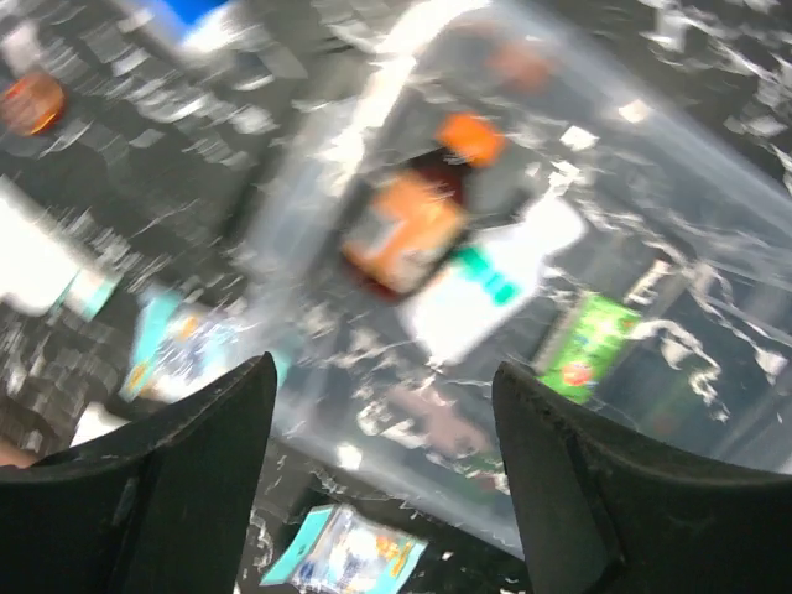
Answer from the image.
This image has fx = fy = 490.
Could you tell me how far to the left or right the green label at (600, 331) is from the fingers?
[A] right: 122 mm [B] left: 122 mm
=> [A]
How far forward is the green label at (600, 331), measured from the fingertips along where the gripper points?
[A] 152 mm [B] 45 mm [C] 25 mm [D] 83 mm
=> [D]
